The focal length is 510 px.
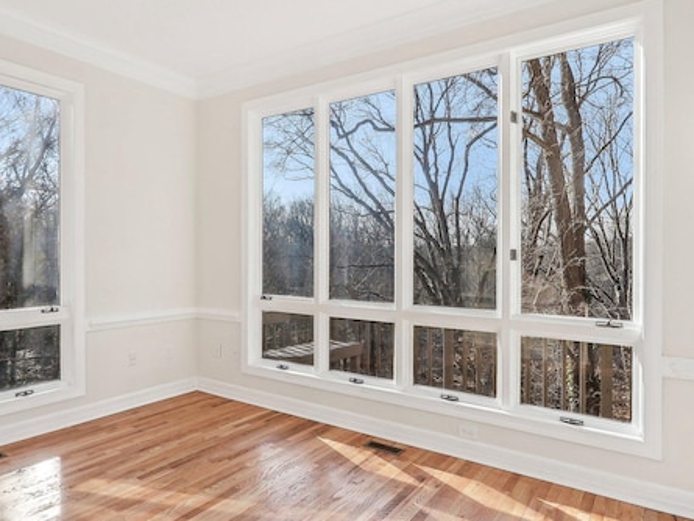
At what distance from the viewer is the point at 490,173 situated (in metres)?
3.40

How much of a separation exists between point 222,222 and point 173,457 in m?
2.14

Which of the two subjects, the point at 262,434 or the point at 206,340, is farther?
the point at 206,340

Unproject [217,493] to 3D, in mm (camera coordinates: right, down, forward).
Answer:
(-709, 1270, 2724)

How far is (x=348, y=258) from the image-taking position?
4023 mm

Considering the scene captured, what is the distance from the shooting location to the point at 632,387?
9.56ft

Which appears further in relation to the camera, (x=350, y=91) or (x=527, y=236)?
(x=350, y=91)

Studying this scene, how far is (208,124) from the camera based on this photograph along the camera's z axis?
4685 mm

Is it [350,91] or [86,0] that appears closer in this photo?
[86,0]

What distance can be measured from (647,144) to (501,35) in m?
1.10

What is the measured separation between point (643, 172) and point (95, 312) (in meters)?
3.82

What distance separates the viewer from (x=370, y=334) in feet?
12.8

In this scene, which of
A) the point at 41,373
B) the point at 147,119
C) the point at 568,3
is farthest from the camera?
the point at 147,119

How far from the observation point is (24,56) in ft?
11.3

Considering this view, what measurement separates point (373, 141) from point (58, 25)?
2.40m

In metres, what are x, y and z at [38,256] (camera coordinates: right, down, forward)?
(-2.28, -0.03, 3.62)

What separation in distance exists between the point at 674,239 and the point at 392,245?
1699 millimetres

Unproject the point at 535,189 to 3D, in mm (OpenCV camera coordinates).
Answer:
(1148, -434, 3239)

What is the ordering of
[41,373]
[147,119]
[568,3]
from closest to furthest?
1. [568,3]
2. [41,373]
3. [147,119]

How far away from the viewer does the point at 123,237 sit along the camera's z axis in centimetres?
411

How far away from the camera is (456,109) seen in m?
3.54

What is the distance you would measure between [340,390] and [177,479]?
1414 millimetres

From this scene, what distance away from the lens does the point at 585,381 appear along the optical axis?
3073 mm
